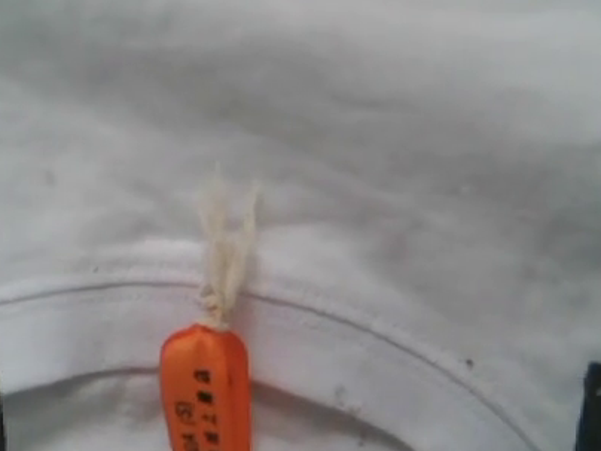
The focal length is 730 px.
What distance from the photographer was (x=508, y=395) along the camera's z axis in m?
0.149

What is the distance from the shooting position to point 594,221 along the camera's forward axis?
0.139 m

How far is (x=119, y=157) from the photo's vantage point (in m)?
0.144

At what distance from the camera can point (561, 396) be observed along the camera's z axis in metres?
0.149

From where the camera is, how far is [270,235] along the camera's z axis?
0.477ft

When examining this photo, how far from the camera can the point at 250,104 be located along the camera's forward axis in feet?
0.460

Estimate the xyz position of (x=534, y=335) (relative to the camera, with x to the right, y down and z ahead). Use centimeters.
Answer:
(4.6, 2.2, 14.6)

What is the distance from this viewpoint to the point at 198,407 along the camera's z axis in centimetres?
13.4

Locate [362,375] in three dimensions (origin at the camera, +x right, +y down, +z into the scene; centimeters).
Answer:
(1.2, 3.0, 14.8)

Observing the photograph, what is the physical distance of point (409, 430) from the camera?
151 mm

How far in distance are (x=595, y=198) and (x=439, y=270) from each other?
0.103 feet

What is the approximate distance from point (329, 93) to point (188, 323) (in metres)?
0.055

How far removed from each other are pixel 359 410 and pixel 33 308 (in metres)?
0.070

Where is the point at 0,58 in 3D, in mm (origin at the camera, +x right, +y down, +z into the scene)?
(-58, -32, 140)

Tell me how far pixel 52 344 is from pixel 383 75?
87mm

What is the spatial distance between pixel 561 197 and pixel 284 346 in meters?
0.060

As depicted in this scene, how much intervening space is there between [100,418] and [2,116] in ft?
0.216

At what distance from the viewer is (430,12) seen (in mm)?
134
